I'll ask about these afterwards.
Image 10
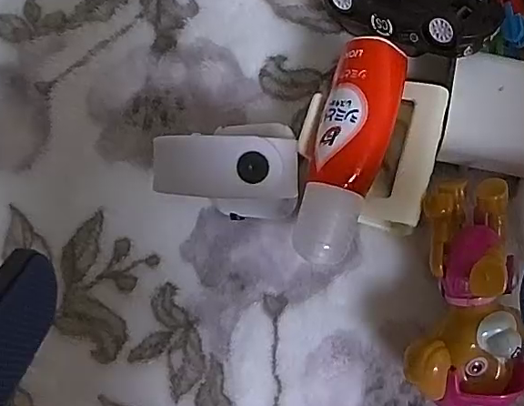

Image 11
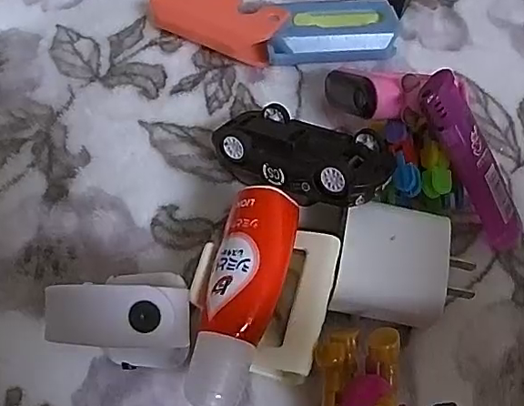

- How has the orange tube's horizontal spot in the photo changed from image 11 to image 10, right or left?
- right
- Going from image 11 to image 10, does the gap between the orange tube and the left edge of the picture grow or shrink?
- grow
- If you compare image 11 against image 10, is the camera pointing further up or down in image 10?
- down
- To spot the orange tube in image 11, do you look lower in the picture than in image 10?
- yes
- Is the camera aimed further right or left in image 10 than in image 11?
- left
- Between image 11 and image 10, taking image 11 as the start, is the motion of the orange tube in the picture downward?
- no
